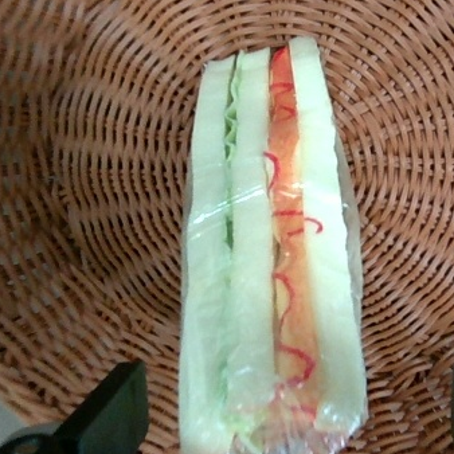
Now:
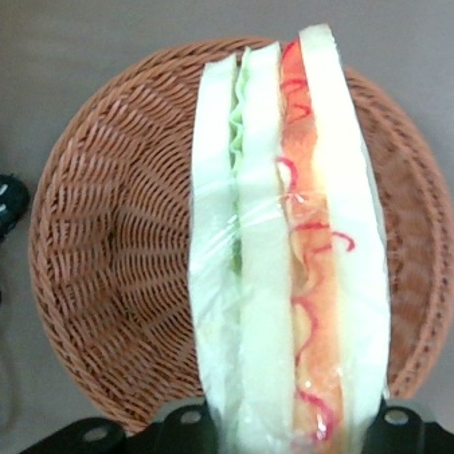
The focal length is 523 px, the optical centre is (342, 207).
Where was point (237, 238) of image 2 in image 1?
moved
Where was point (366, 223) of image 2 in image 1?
moved
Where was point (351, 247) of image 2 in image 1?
moved
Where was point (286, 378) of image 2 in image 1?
moved
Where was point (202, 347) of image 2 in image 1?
moved
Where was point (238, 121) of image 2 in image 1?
moved
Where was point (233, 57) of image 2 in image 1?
moved
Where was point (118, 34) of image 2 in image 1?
out of view
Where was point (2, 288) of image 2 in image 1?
out of view
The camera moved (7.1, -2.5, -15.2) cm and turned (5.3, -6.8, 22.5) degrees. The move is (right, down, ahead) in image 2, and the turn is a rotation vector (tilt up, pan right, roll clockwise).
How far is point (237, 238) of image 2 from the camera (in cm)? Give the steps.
Match in image 1: it moved, so can't triangulate
Depth ≈ 13.9 cm
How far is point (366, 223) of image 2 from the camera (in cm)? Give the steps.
Match in image 1: it moved, so can't triangulate
Depth ≈ 13.9 cm
